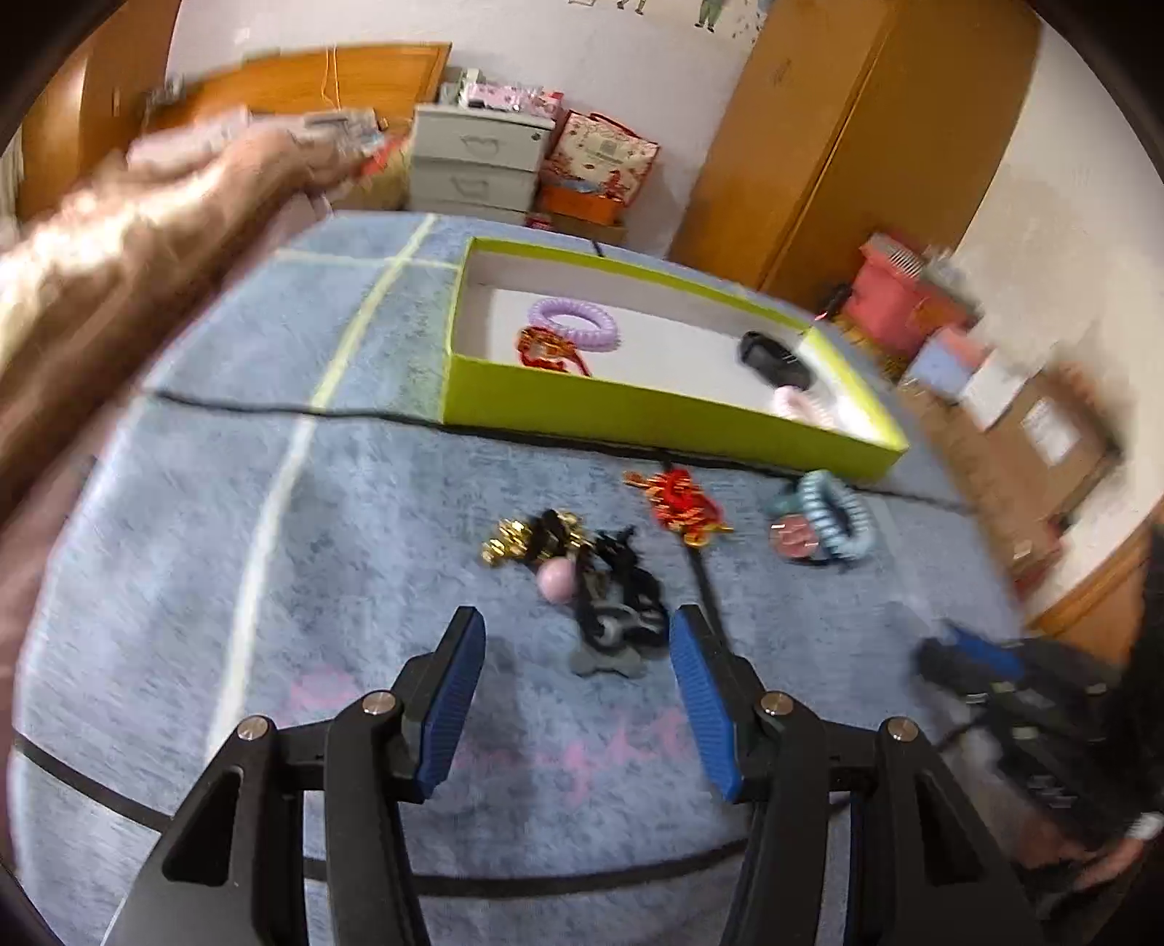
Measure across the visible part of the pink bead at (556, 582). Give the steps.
Actual span ≈ 1.4 cm
Edge pixels: (555, 558), (557, 604)
Span in pixels = sqrt((557 - 555)^2 + (604 - 558)^2) = 46 px
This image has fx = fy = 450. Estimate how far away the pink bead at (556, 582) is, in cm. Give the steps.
Depth = focal length * actual span / span in pixels = 450 * 1.4 / 46 = 13.7 cm
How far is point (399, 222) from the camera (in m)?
0.311
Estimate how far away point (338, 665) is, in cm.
10.7
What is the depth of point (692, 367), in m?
0.261
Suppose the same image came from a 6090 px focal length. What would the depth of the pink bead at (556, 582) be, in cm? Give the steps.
Depth = focal length * actual span / span in pixels = 6090 * 1.4 / 46 = 185.3 cm
